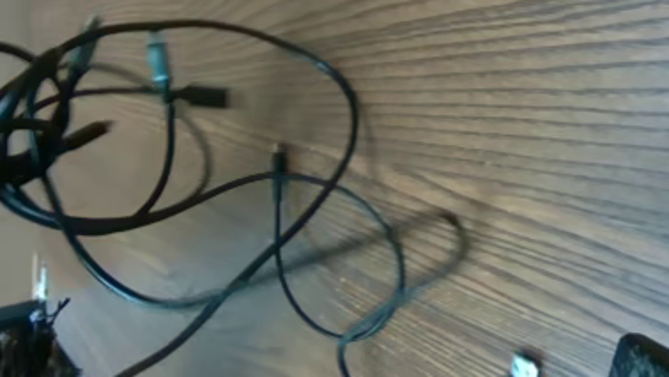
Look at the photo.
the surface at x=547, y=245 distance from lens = 10.5 inches.
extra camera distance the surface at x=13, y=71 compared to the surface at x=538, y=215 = 23.1 inches.
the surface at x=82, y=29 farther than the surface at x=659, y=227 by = 17.7 inches.
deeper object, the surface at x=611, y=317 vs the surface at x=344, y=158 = The surface at x=344, y=158.
